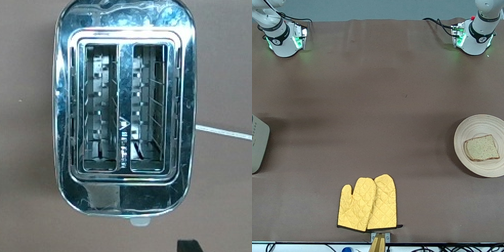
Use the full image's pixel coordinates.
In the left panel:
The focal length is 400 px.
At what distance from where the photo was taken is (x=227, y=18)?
1.930 feet

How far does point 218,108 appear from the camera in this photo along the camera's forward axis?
61.1cm

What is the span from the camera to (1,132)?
0.595 metres

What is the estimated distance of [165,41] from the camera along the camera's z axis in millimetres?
412

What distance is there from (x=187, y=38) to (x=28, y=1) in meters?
0.270

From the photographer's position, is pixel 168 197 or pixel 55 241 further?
pixel 55 241

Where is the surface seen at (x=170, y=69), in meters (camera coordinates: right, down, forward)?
(0.046, -0.061, 0.424)

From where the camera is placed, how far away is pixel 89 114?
19.98 inches

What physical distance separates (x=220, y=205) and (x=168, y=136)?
0.245 meters

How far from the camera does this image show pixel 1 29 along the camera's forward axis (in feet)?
1.862

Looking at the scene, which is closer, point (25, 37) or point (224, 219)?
point (25, 37)

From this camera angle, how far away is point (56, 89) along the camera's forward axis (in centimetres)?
41.6

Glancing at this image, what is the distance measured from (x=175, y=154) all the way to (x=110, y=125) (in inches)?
3.69

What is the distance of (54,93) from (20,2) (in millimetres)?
220

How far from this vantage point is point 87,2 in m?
0.400

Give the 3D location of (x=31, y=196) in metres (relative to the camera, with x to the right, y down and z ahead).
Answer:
(-0.149, 0.110, 0.616)

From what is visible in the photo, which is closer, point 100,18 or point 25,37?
point 100,18
